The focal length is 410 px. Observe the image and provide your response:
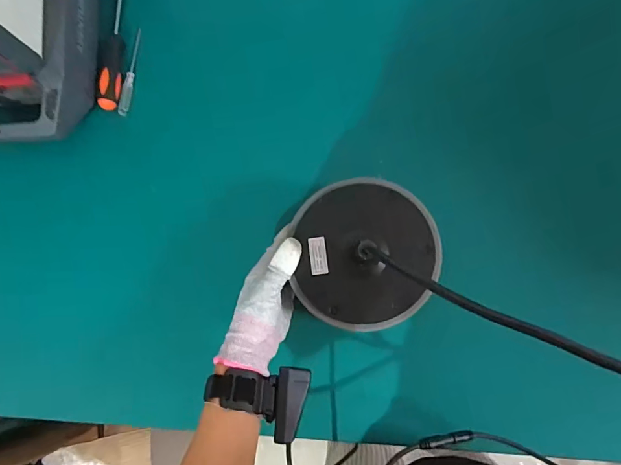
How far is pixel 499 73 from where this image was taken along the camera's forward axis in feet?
1.865

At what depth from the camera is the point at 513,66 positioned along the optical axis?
1.831ft

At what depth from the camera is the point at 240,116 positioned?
2.097ft

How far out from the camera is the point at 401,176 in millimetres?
636

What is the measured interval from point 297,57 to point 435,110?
0.717 feet

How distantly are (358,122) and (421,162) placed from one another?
0.113 m

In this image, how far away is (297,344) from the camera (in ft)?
1.540

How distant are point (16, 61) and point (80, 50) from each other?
7.5 cm

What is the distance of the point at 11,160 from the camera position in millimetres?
517

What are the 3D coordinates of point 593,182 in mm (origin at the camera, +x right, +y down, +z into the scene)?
(311, -52, 497)

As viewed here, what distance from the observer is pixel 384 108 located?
64.5 cm

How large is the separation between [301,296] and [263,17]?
1.452ft

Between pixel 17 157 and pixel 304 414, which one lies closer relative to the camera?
pixel 304 414

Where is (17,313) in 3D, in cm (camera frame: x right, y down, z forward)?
(-38.0, 10.6, 49.6)

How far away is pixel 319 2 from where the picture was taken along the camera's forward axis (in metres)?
0.630

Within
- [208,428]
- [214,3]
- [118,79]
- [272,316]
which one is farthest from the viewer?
[214,3]

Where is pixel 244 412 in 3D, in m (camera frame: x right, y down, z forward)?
(-0.060, 0.161, 0.351)

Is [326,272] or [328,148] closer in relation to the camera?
[326,272]

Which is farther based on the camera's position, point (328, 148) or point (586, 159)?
point (328, 148)

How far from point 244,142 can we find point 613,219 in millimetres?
474

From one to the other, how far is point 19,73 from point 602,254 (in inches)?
26.45

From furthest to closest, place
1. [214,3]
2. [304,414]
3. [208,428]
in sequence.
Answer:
[214,3]
[304,414]
[208,428]

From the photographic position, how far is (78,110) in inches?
19.23
